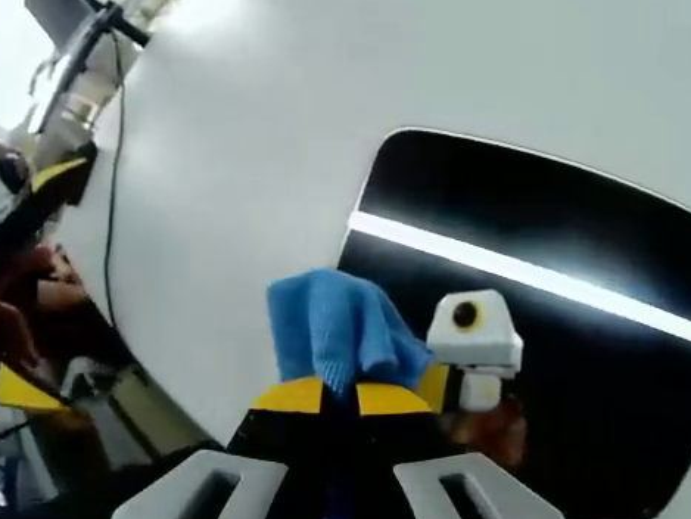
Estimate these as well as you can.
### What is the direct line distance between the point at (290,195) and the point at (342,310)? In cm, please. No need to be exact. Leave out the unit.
8

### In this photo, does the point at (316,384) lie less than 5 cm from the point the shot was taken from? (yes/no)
no

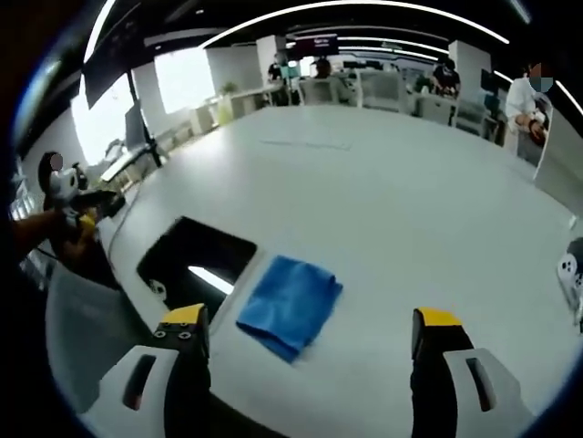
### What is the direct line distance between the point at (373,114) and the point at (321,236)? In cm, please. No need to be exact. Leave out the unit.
82

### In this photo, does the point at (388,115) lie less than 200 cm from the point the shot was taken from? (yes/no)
yes

